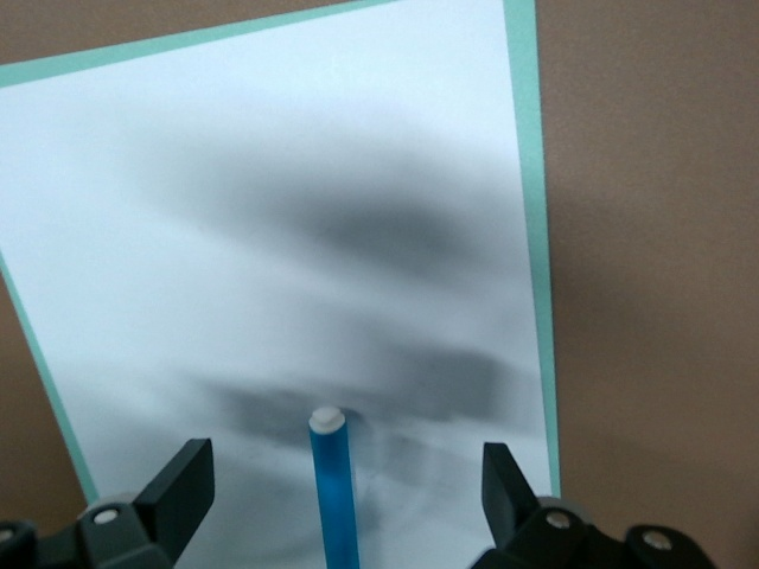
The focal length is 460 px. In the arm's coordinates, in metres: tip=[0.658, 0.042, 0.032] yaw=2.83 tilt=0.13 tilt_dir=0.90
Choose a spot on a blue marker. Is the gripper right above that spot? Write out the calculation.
Blue marker: pixel (333, 498)
Spot straight below the gripper: (360, 405)
Gap right in the picture: about -0.011 m
Gap up in the picture: about -0.037 m
Picture right, in the arm's axes = (cos(yaw), sin(yaw)) = (cos(2.83), sin(2.83)) = (-0.952, 0.307)
Picture up, in the arm's axes = (-sin(yaw), cos(yaw)) = (-0.307, -0.952)
Move = gap right * picture right + gap up * picture up = -0.011 * (-0.952, 0.307) + (-0.037) * (-0.307, -0.952) = (0.022, 0.032) m
Target = tip + move = (0.658, 0.042) + (0.022, 0.032) = (0.680, 0.074) m
Distance to move = sqrt(0.022^2 + 0.032^2) = 0.039 m
Lined up (within 0.02 m)? 0.039 >= 0.02, so no
